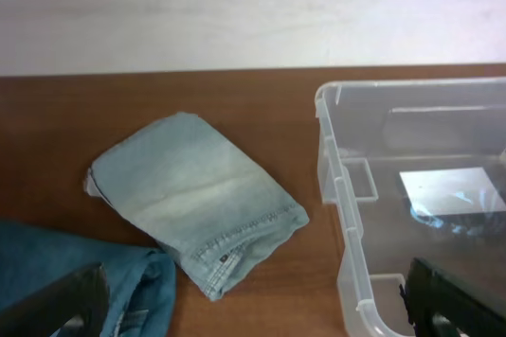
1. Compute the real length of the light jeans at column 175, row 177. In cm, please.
24.4
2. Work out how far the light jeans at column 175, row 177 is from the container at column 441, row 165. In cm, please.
38.1
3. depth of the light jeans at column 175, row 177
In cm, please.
39.6
